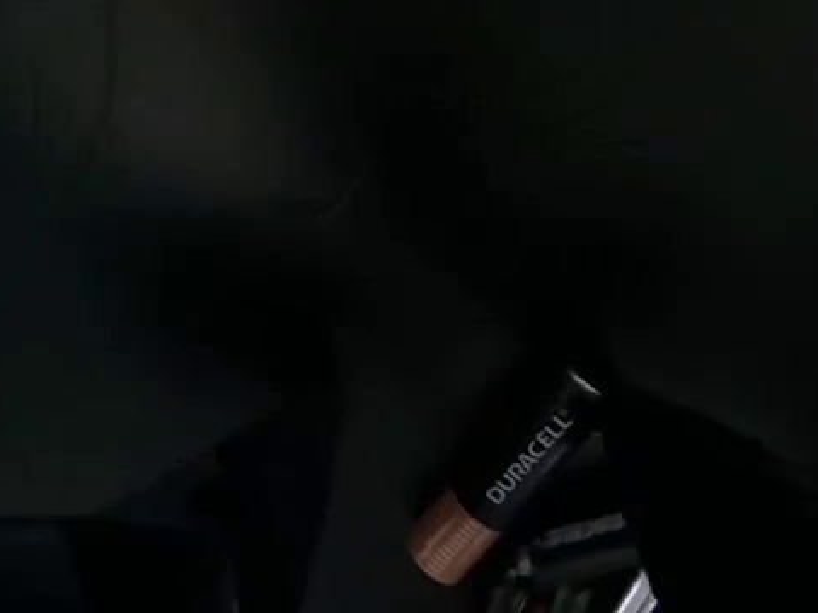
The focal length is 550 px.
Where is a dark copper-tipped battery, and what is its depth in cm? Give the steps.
Location: (524, 445)
Endpoints: (470, 445), (528, 497)
Span in the image = √((528 - 470)² + (497 - 445)²) = 78 px
Actual span ≈ 1.5 cm
Distance = focal length · actual span / span in the image = 550 · 1.5 / 78 = 10.6 cm
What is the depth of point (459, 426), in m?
0.12
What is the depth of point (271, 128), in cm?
9.6
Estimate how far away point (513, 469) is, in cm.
10.8
